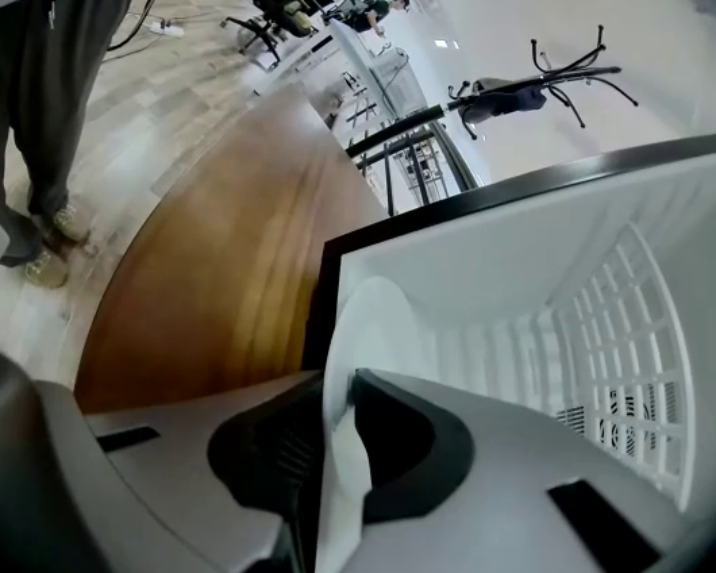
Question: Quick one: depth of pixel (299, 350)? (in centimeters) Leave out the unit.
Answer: 14.3

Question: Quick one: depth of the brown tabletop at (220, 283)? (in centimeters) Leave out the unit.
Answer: 9.9

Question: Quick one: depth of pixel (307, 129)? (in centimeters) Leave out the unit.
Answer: 19.8

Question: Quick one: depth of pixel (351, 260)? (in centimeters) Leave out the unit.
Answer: 12.8

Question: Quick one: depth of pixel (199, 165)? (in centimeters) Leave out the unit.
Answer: 8.9

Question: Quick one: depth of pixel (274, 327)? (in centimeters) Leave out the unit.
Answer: 12.9

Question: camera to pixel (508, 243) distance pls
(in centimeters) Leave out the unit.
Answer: 10.2

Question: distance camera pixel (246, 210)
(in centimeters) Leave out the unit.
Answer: 11.9

